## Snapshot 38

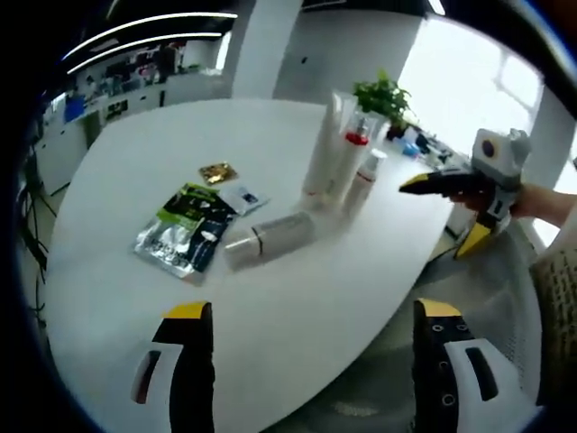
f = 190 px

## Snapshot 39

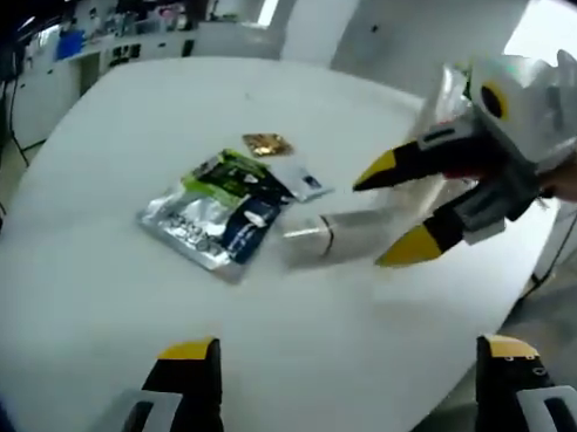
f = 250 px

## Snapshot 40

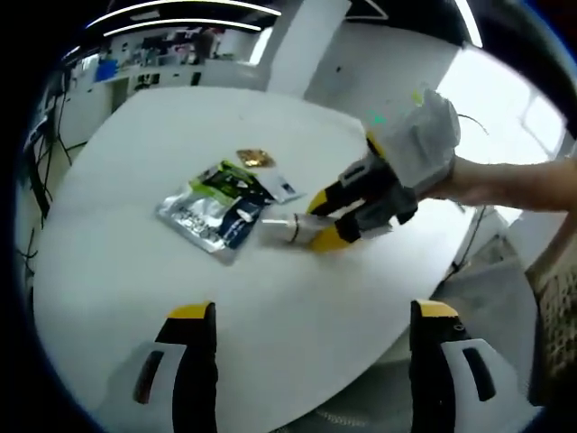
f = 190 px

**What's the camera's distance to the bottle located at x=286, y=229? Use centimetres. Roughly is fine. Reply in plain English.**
Depth: 21 cm.

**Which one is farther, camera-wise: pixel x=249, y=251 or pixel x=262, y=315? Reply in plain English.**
Pixel x=249, y=251 is the farther one.

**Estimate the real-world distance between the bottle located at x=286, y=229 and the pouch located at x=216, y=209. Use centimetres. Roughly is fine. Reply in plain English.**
My estimate is 9 cm.

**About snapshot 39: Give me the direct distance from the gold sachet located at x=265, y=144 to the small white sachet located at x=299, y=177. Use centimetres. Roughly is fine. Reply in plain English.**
Around 9 cm.

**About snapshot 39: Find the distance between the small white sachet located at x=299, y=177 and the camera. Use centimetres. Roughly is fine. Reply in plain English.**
Somewhere near 29 cm.

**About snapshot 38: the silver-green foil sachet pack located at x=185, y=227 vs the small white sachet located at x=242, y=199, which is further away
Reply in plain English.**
The small white sachet, it's more distant.

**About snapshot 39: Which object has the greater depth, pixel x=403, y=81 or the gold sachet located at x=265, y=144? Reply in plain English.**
Pixel x=403, y=81, by depth.

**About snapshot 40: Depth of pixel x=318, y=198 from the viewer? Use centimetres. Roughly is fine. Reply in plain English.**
That's 23 cm.

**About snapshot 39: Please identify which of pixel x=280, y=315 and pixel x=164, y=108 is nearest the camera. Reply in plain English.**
Pixel x=280, y=315.

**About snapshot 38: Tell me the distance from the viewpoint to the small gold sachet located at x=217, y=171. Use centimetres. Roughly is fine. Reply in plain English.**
About 33 cm.

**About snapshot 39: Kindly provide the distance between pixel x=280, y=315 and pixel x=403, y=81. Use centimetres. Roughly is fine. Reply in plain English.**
Somewhere around 296 cm.

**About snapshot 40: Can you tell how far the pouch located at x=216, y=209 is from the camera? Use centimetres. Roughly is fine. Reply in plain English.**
Approximately 21 cm.

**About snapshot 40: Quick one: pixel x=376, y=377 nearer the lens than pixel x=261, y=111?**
Yes.

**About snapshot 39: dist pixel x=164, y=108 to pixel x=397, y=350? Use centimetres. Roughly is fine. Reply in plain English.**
Best guess: 49 cm.

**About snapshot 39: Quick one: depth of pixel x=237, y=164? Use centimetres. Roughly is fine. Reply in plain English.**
29 cm, roughly.

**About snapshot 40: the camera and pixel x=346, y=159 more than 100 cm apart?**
No.

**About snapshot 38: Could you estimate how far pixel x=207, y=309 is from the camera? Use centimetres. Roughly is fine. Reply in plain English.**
Close to 9 cm.

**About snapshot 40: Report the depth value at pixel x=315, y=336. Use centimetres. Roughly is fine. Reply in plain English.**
The depth is 16 cm.

